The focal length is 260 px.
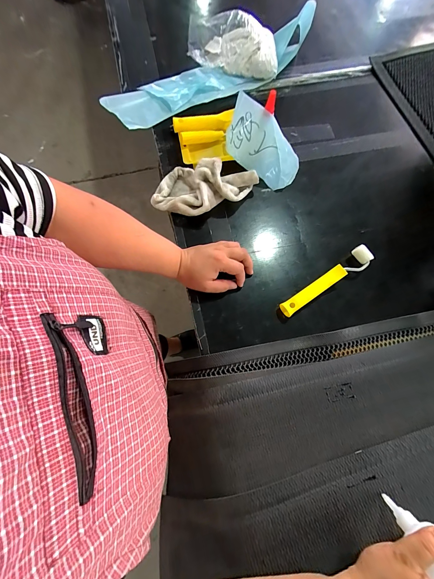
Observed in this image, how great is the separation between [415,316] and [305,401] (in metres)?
0.265

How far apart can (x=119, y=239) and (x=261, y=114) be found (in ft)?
1.168

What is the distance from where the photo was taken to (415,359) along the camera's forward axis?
1.435 feet

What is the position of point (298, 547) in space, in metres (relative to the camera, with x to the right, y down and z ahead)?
(0.108, 0.341, 0.340)

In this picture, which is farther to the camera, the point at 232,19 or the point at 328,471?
the point at 232,19

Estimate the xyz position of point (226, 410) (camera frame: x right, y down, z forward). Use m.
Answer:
(0.015, 0.184, 0.393)

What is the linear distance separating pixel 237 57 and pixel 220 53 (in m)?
0.039

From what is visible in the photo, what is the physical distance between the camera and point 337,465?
37.8cm

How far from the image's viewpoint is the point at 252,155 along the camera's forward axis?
0.517 meters

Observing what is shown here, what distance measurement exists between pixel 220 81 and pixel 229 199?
1.116 feet

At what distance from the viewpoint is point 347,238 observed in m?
0.525

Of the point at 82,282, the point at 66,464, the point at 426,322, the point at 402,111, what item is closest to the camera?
the point at 66,464

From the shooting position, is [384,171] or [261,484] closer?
[261,484]

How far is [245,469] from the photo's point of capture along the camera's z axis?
0.368m

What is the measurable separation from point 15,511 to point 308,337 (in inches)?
16.50

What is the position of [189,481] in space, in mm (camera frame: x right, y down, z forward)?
(-43, 301, 402)

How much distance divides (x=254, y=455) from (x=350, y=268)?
0.358 m

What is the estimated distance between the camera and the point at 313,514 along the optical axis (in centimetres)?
35.4

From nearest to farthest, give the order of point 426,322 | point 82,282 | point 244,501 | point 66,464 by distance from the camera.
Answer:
point 66,464 → point 82,282 → point 244,501 → point 426,322

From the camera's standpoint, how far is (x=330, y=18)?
2.347ft

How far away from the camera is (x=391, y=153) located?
0.594 metres

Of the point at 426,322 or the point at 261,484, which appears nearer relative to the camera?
the point at 261,484

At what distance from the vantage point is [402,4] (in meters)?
0.771
